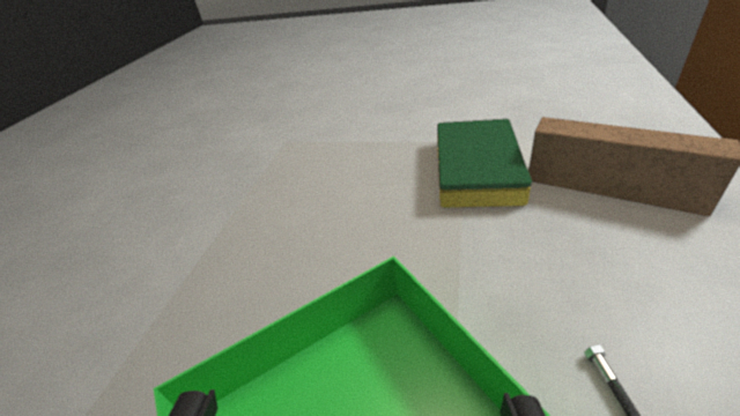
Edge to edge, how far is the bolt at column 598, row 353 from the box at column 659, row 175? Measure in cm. 14.8 cm
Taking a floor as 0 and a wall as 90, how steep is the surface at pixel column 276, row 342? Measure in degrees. 90°
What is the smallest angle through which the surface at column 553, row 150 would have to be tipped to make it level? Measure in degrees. 90°
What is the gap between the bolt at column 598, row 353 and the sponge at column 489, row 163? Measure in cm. 13.0 cm
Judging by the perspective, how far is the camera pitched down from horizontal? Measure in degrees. 39°
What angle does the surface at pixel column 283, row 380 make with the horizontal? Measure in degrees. 0°
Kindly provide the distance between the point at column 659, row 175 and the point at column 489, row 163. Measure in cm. 12.1 cm
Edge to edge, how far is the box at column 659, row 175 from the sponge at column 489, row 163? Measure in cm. 0.5 cm
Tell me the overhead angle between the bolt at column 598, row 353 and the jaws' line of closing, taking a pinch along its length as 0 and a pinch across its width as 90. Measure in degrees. 83°
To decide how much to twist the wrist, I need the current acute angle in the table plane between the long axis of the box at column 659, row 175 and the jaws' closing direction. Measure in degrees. 31°
